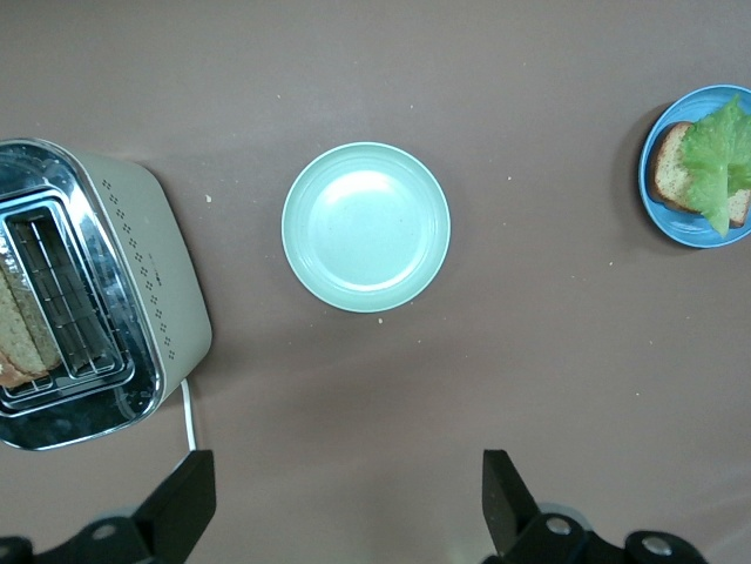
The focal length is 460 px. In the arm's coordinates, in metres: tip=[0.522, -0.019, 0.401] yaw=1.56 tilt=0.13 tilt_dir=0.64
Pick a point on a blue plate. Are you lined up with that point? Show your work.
Blue plate: at (366, 223)
Spot straight below the gripper: (345, 277)
Error right in the image ≈ 0.027 m
Error up in the image ≈ 0.064 m
Image right, in the arm's axes = (cos(yaw), sin(yaw)) = (cos(1.56), sin(1.56)) = (0.011, 1.000)
Image up, in the arm's axes = (-sin(yaw), cos(yaw)) = (-1.000, 0.011)
Move = error right × image right + error up × image up = 0.027 × (0.011, 1.000) + 0.064 × (-1.000, 0.011) = (-0.064, 0.028) m
Goal = tip + move = (0.522, -0.019) + (-0.064, 0.028) = (0.458, 0.009) m
Distance to move = √((-0.064)² + 0.028²) = 0.070 m
Lined up (within 0.02 m)? 0.070 ≥ 0.02, so no
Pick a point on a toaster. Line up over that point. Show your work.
Toaster: at (95, 253)
Spot straight below the gripper: (345, 277)
Error right in the image ≈ -0.198 m
Error up in the image ≈ 0.056 m
Image right, in the arm's axes = (cos(yaw), sin(yaw)) = (cos(1.56), sin(1.56)) = (0.011, 1.000)
Image up, in the arm's axes = (-sin(yaw), cos(yaw)) = (-1.000, 0.011)
Move = error right × image right + error up × image up = -0.198 × (0.011, 1.000) + 0.056 × (-1.000, 0.011) = (-0.058, -0.197) m
Goal = tip + move = (0.522, -0.019) + (-0.058, -0.197) = (0.464, -0.216) m
Distance to move = √((-0.058)² + (-0.197)²) = 0.205 m
Lined up before the move (within 0.02 m)? 0.205 ≥ 0.02, so no
